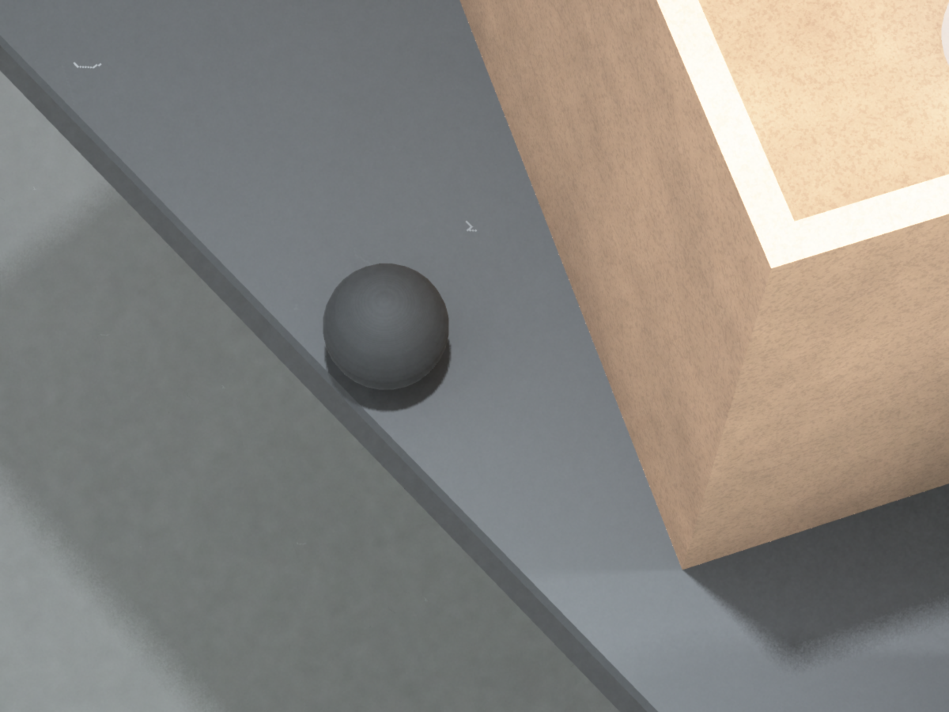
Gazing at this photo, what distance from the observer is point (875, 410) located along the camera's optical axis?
0.68m

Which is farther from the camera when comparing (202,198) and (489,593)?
(489,593)

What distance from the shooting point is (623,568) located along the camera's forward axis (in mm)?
763

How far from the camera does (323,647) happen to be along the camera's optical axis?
4.860 feet

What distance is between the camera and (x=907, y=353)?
64.7 centimetres

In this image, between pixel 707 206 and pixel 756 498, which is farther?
pixel 756 498

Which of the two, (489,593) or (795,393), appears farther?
(489,593)

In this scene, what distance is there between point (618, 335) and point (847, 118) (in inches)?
5.16

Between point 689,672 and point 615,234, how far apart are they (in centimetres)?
14.0

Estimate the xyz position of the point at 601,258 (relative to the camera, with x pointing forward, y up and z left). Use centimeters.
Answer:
(74.1, 3.0, -3.8)

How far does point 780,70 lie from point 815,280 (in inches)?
10.48

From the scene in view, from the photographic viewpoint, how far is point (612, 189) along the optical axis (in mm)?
698

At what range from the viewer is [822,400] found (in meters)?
0.66

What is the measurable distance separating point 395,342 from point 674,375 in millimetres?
102

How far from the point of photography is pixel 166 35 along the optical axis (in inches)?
32.89

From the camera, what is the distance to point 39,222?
1.59 metres

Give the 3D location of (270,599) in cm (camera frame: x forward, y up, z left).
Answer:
(149.3, -14.8, 12.4)
